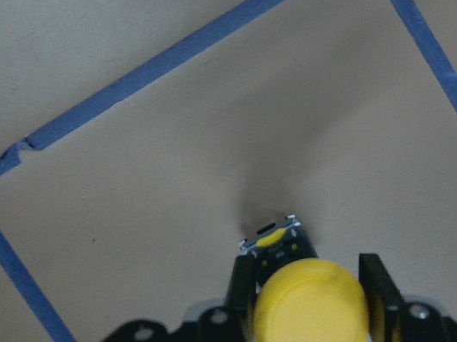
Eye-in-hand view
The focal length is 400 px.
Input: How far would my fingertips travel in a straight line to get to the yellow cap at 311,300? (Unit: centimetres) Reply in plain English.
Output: From the end effector fingertips to the yellow cap at 311,300 it is 2.3 centimeters.
